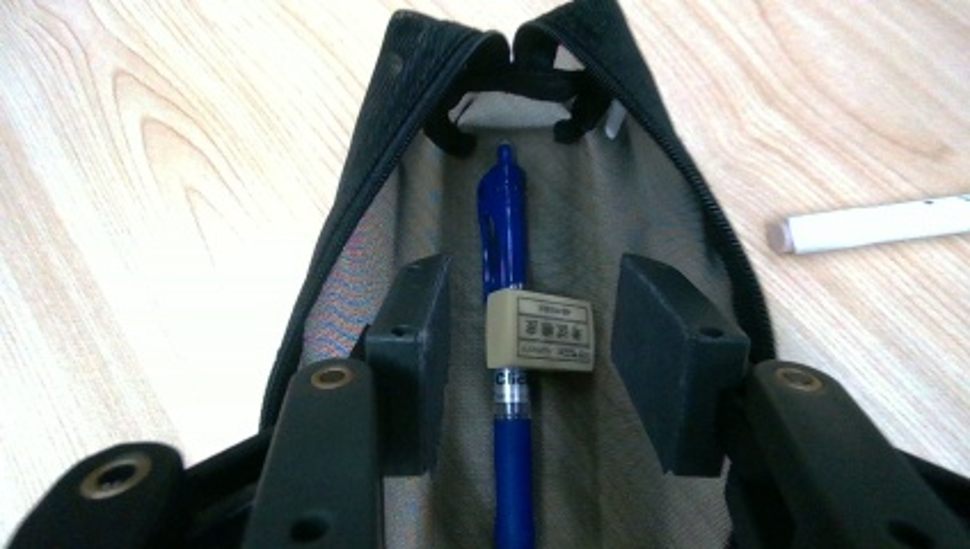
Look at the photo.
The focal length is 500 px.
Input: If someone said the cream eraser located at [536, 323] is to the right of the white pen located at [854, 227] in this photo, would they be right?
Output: no
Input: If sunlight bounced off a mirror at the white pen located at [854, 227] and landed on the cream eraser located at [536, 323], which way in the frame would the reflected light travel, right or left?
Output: left
